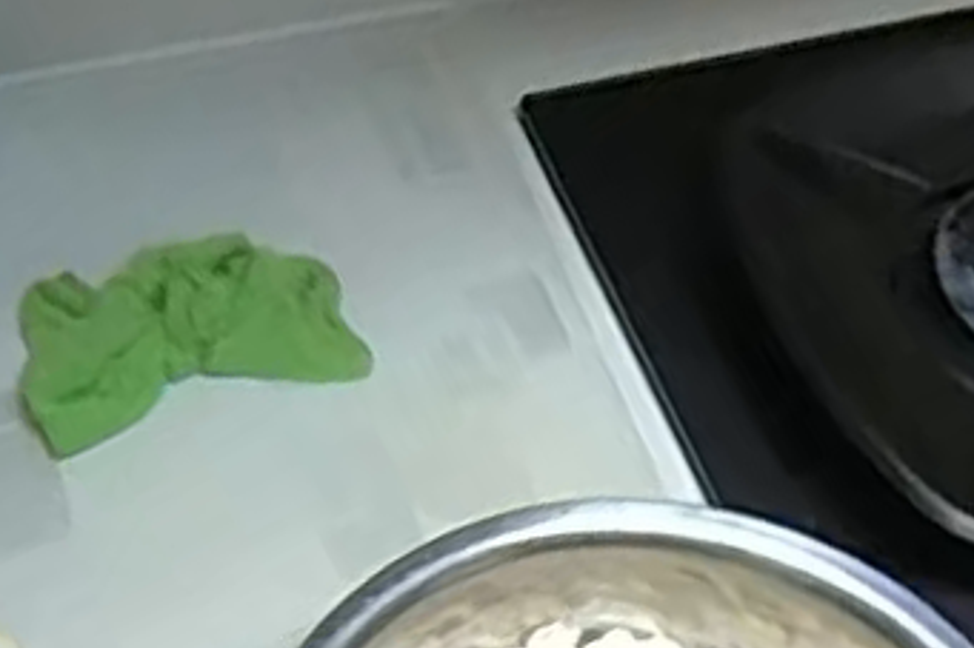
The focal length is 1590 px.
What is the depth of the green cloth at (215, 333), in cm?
67.7
